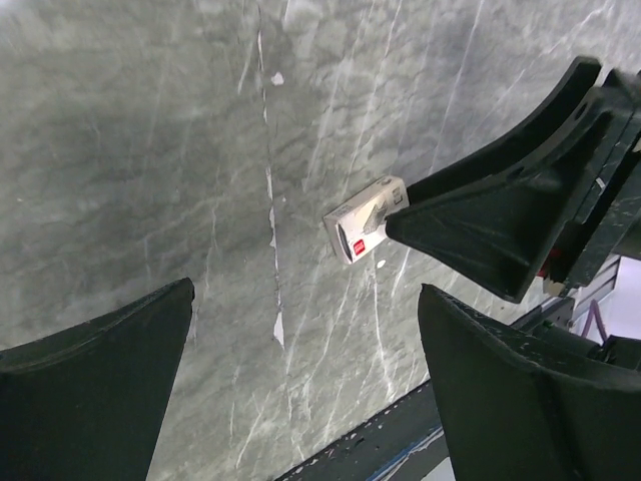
How long is it, the tiny pale staple box at (355, 224)?
A. 89 mm B. 58 mm
B
Am I right that the tiny pale staple box at (355, 224) is wider than 20 mm?
A. Yes B. No
A
